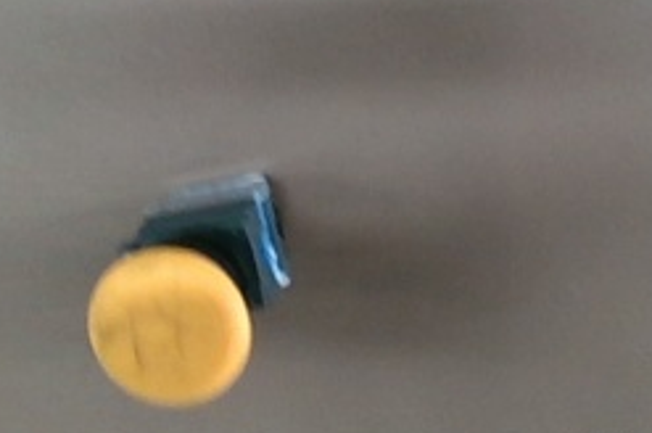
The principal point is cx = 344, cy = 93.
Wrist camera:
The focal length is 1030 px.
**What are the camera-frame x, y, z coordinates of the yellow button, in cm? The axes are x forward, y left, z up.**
(23.9, 4.1, -5.2)

